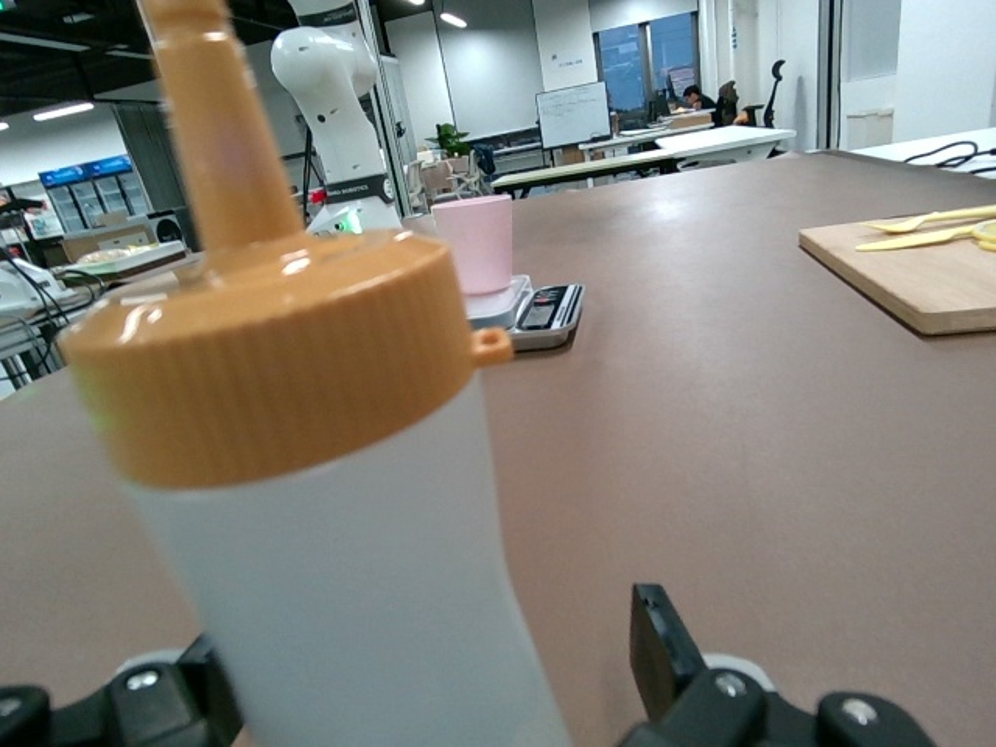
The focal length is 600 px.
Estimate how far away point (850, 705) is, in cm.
9.6
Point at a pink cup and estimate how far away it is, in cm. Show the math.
Location: (475, 226)
Edge pixels: (470, 199), (483, 293)
Size in the image = sqrt((483 - 470)**2 + (293 - 199)**2) = 95 px
Physical size ~ 8.5 cm
Depth = focal length * physical size / size in the image = 600 * 8.5 / 95 = 53.7 cm
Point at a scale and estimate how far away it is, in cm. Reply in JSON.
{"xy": [540, 318], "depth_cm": 52.0}
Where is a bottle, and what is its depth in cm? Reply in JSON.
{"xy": [285, 405], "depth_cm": 6.4}
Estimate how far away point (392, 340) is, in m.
0.07
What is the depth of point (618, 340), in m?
0.49
